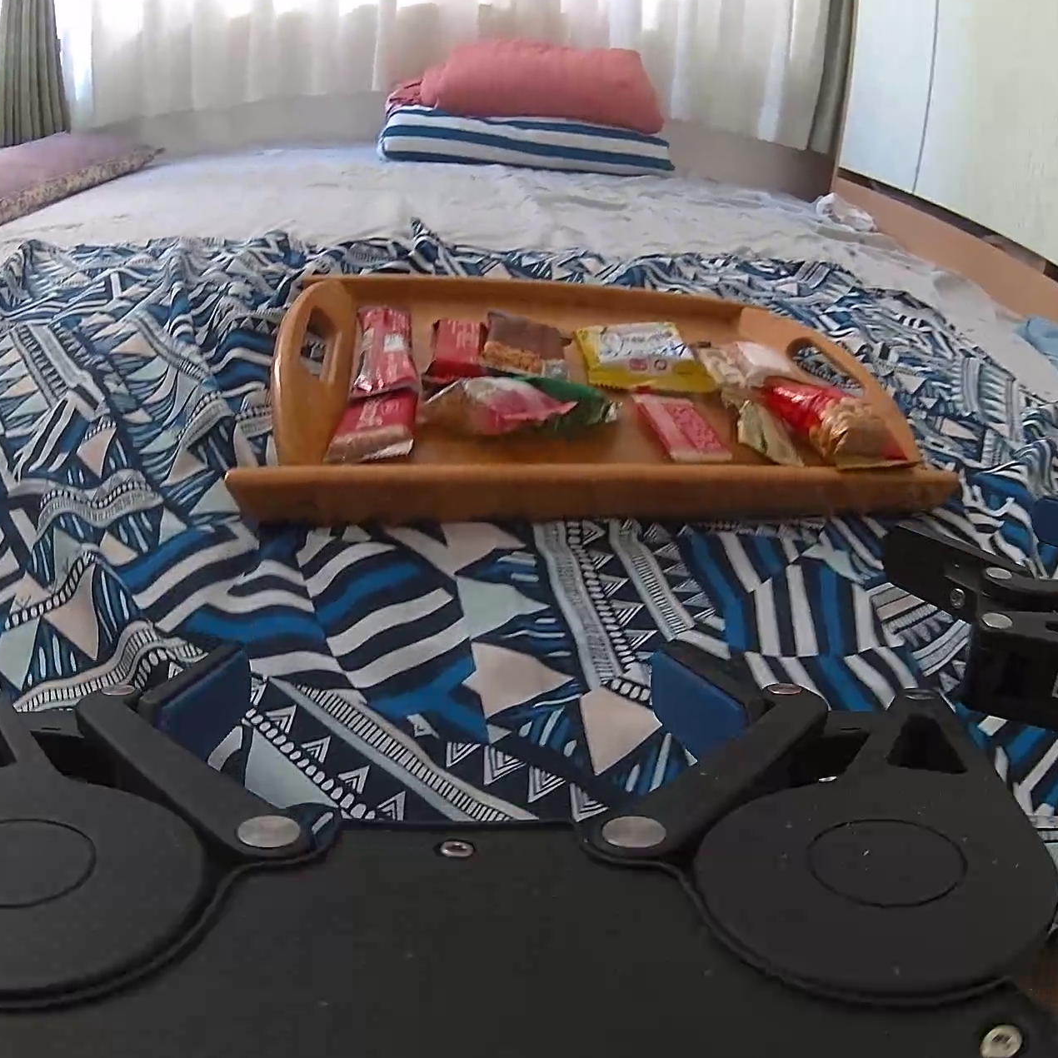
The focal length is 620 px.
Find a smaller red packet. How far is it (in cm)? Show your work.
Pixel: (373, 428)
Endpoints: (334, 433), (413, 422)
Size in pixels = sqrt((413 - 334)^2 + (433 - 422)^2) = 80 px
Physical size ≈ 3.5 cm
Distance from the camera = focal length * physical size / size in pixels = 620 * 3.5 / 80 = 27.1 cm
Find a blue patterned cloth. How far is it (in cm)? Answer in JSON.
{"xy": [12, 507], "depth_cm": 23.0}
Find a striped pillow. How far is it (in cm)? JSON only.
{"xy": [433, 135], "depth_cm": 113.1}
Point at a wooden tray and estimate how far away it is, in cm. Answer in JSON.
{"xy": [614, 470], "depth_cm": 24.7}
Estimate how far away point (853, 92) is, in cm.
114.2
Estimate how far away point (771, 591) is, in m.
0.229
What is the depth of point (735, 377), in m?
0.339
